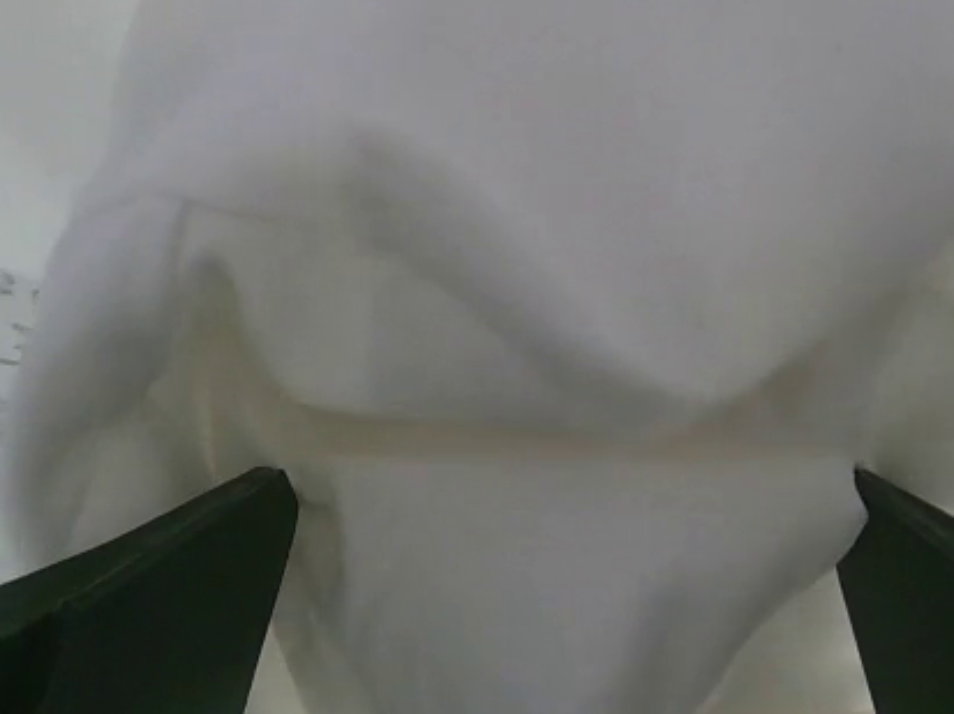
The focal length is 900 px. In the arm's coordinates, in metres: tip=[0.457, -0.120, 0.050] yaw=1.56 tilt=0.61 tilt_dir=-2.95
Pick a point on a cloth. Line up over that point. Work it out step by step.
Cloth: at (557, 183)
Where the gripper would land: (557, 492)
Offset right in the image ≈ -0.001 m
Offset up in the image ≈ 0.050 m
Image right, in the arm's axes = (cos(yaw), sin(yaw)) = (cos(1.56), sin(1.56)) = (0.011, 1.000)
Image up, in the arm's axes = (-sin(yaw), cos(yaw)) = (-1.000, 0.011)
Move = offset right × image right + offset up × image up = -0.001 × (0.011, 1.000) + 0.050 × (-1.000, 0.011) = (-0.050, 0.000) m
New position = tip + move = (0.457, -0.120) + (-0.050, 0.000) = (0.407, -0.120) m
Length of the move = √((-0.050)² + 0.000²) = 0.050 m
Lined up to begin with (within 0.02 m)? 0.050 ≥ 0.02, so no
